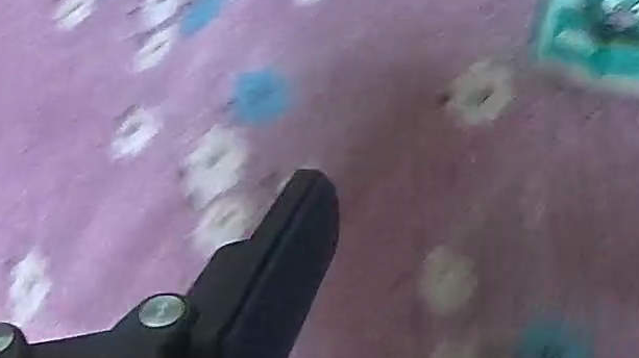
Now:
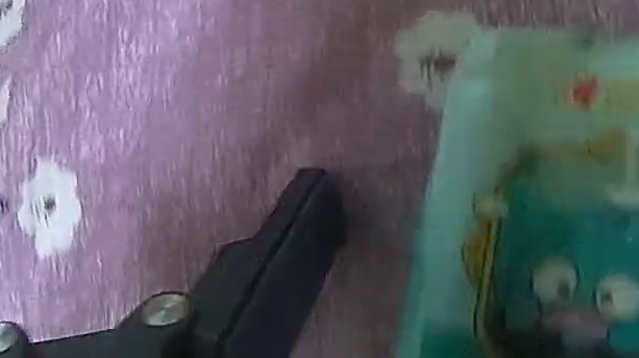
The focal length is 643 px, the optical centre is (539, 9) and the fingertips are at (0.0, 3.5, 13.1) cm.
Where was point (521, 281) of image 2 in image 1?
[598, 2]
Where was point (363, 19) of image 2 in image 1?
out of view
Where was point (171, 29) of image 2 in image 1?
out of view
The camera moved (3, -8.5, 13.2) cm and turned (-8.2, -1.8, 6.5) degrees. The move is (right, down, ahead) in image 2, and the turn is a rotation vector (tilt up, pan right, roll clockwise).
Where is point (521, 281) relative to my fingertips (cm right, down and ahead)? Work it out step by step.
In image 1: (598, 2)
Lens distortion: large, but it has little effect on this depth
With the camera's turn undone = (598, 2) rotated by (8.2, 1.8, -6.5) degrees = (613, -99)
Shift in y = -99 − 281 = -380 px
Pixels from centre = -99 − 9 = -108 px
Depth = (focal length × move down − pixels from centre × move ahead) ÷ shift = (643 × (-8.5) − (-108) × 13.2) ÷ (-380) = (-5465.5 − (-1425.6)) ÷ (-380) = -4039.9 ÷ (-380) = 10.6 cm
Right of the camera ≈ -0.3 cm
Down from the camera ≈ 4.8 cm
Offset = (right, down, depth) − fingertips = (-0.3, 4.8, 10.6) − (0.0, 3.5, 13.1) = (-0.3, 1.3, -2.5) cm
Would the fingertips close on that exact spot? maybe
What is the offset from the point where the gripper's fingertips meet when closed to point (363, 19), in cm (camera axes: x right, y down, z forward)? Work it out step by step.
In image 1: out of view, so can't triangulate
Estimated depth ≈ 13.8 cm
Right of the camera = (x − centre x) × depth ÷ focal length = (363 − 539) × 13.8 ÷ 643 = -3.8 cm
Down from the camera = (y − centre y) × depth ÷ focal length = (19 − 9) × 13.8 ÷ 643 = 0.2 cm
Offset = (right, down, depth) − fingertips = (-3.8, 0.2, 13.8) − (0.0, 3.5, 13.1) = (-3.8, -3.3, 0.7) cm
Would the fingertips close on that exact spot? no
